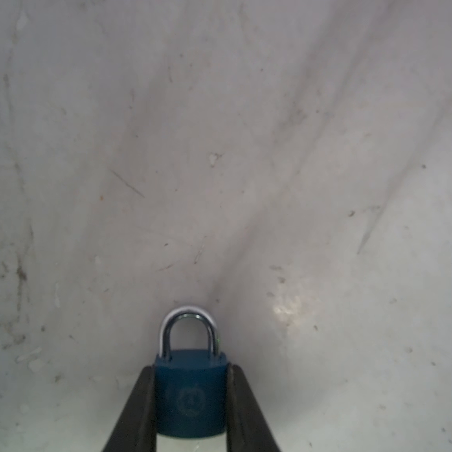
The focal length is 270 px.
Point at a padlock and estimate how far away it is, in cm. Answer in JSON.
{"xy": [190, 370], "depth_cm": 8.5}
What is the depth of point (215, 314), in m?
0.096
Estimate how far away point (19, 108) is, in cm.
9.2
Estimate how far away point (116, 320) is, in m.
0.098
